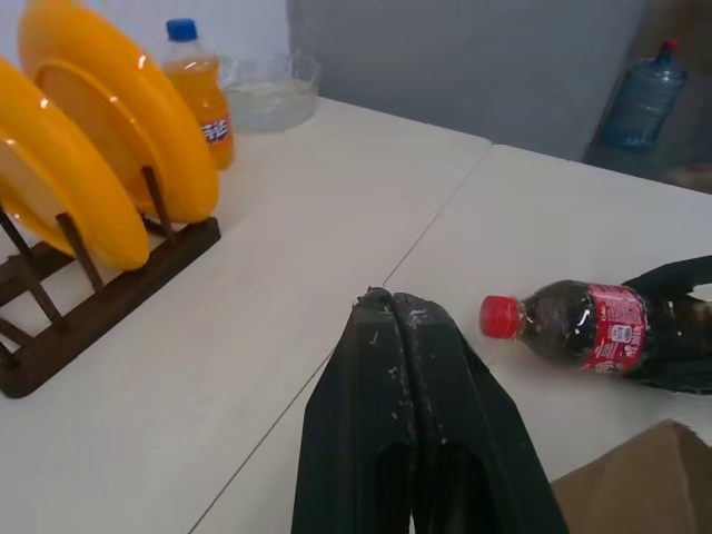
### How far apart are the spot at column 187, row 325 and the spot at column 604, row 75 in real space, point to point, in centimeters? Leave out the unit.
60

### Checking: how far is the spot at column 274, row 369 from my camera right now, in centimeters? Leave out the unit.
31

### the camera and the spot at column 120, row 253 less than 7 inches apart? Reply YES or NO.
NO.

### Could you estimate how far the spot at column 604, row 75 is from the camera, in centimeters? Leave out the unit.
57

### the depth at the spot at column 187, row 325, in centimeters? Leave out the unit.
34

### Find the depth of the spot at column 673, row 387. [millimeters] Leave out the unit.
277

